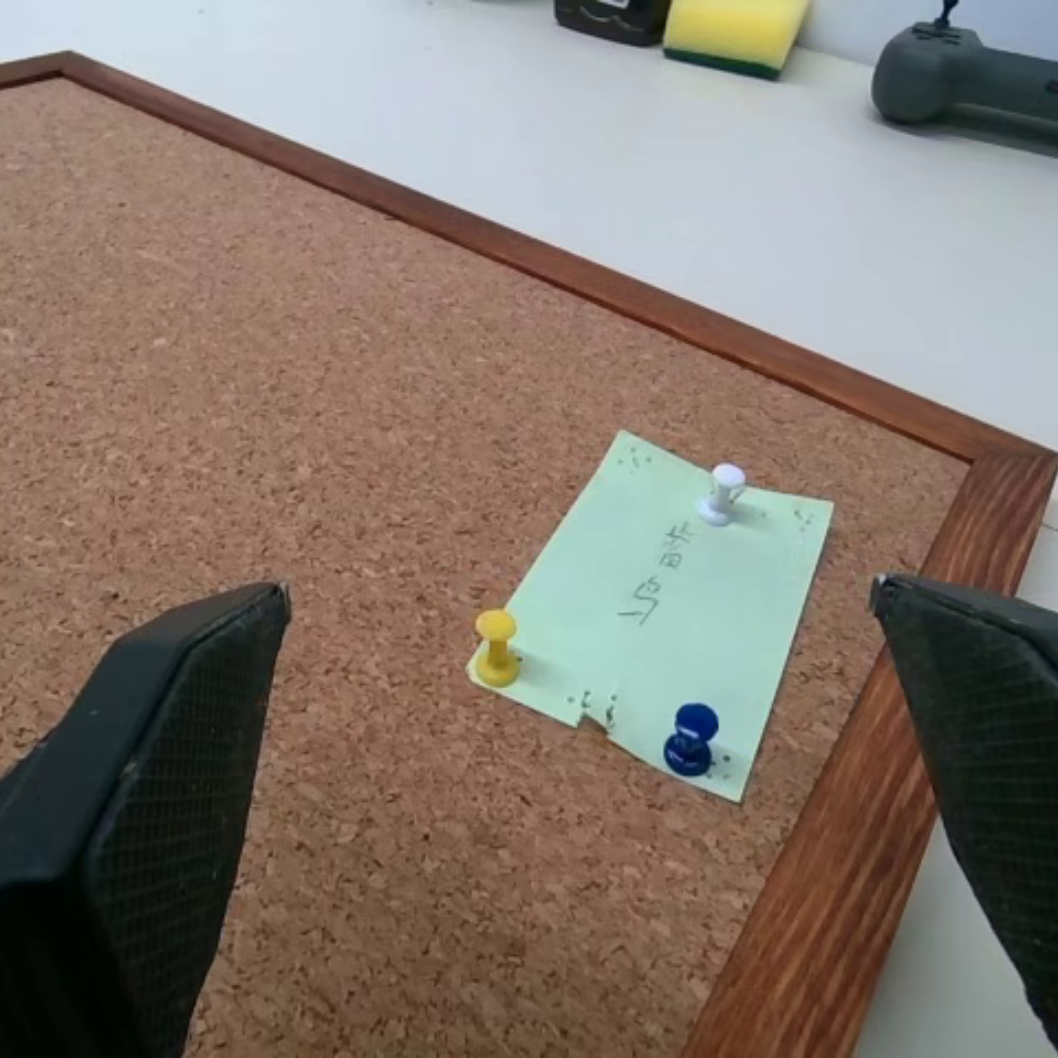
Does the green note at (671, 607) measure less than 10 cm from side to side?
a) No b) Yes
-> b
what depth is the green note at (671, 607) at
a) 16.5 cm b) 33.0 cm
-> a
